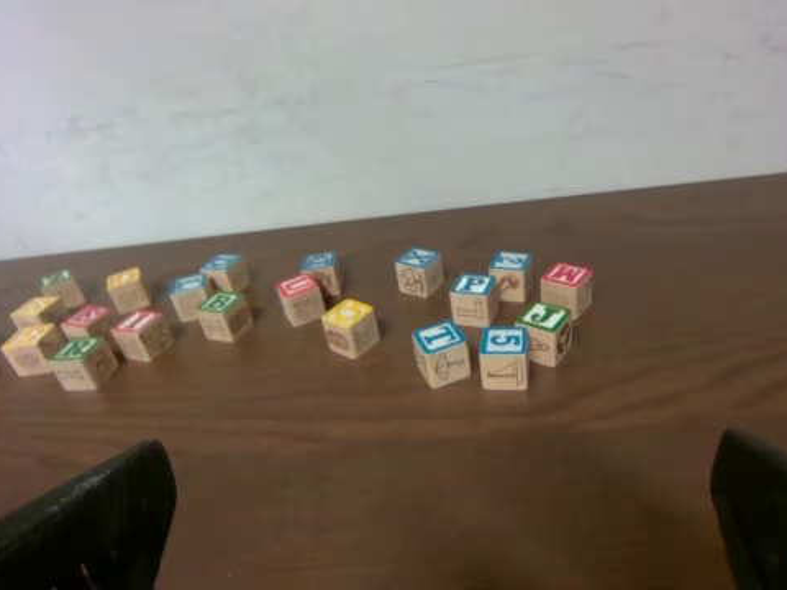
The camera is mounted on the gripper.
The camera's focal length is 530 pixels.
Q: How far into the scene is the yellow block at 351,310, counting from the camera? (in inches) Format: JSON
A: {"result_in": 15.8}
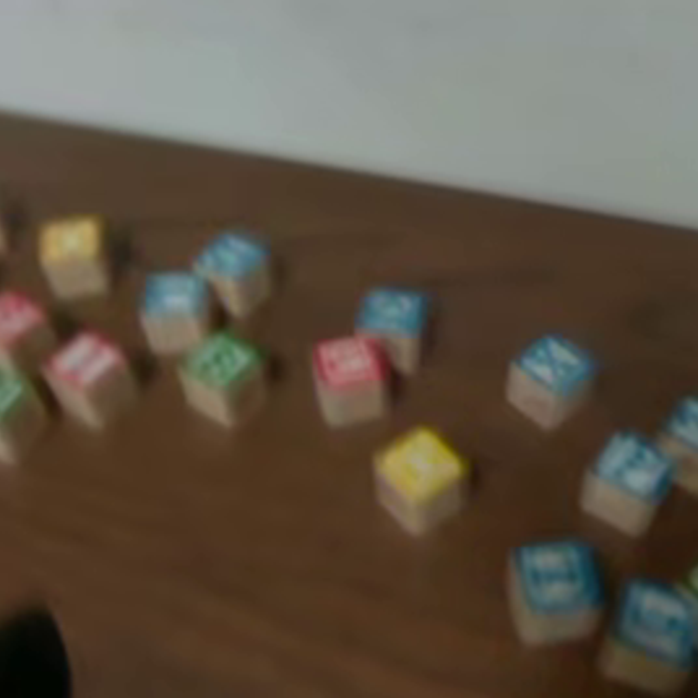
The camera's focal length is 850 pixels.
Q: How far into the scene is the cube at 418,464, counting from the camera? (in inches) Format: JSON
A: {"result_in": 15.3}
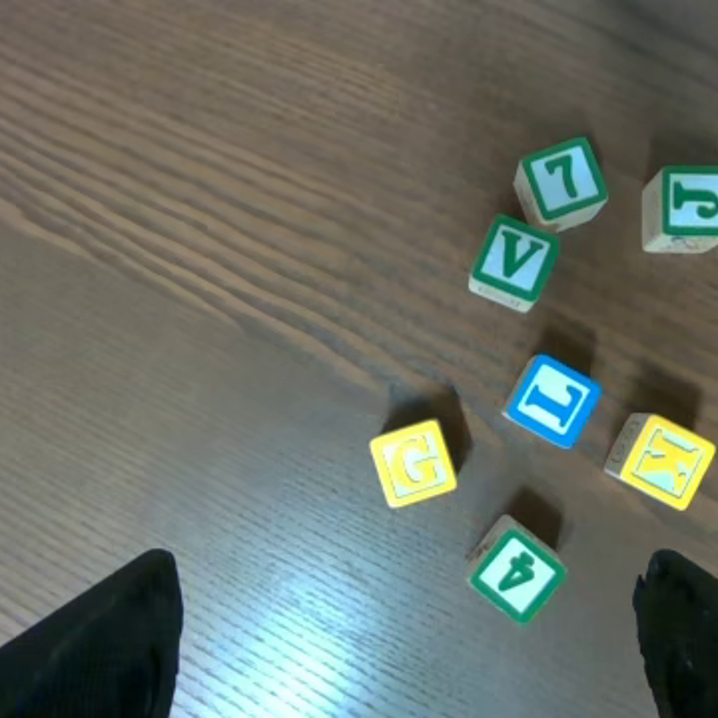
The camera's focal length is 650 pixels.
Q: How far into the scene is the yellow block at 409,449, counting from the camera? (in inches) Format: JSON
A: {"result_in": 10.7}
